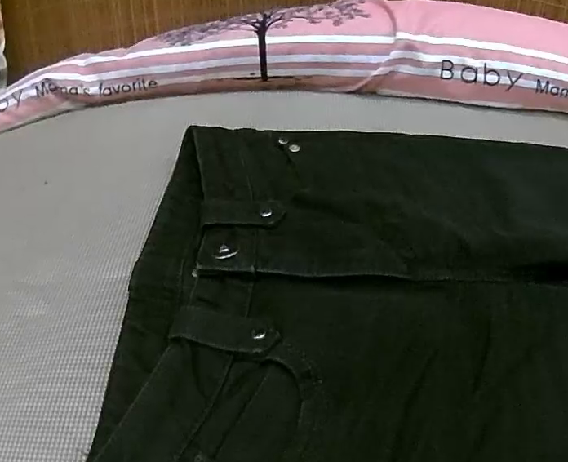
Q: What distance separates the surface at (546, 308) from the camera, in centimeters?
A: 28.7 centimeters
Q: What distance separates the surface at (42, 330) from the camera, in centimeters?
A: 30.2 centimeters
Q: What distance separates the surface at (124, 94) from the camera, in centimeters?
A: 56.3 centimeters
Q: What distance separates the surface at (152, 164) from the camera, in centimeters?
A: 45.4 centimeters
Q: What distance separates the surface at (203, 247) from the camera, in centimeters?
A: 33.0 centimeters
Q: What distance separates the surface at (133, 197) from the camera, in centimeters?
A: 41.5 centimeters
